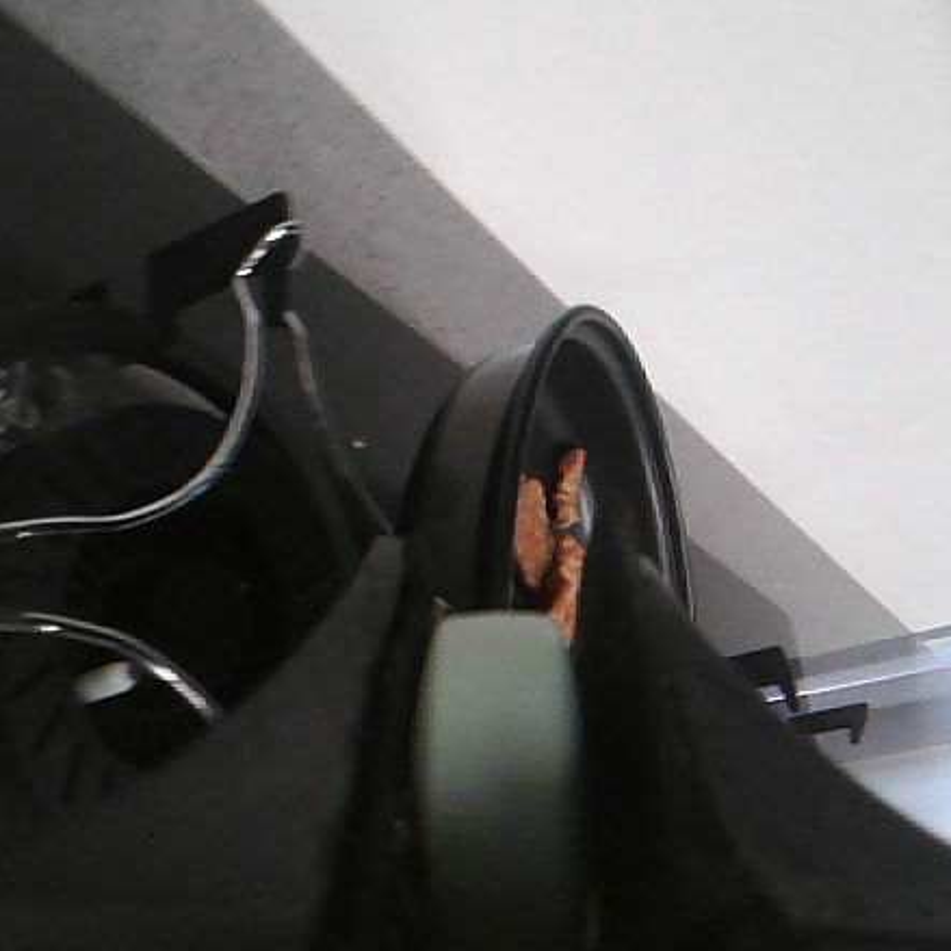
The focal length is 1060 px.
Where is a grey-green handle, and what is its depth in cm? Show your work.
Location: (499, 759)
Edge pixels: (417, 786), (577, 778)
Span in the image = sqrt((577 - 417)^2 + (786 - 778)^2) = 160 px
Actual span: about 1.4 cm
Distance = focal length * actual span / span in the image = 1060 * 1.4 / 160 = 9.3 cm
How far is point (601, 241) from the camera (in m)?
0.557
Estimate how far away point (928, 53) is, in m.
0.456
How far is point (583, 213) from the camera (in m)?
0.536
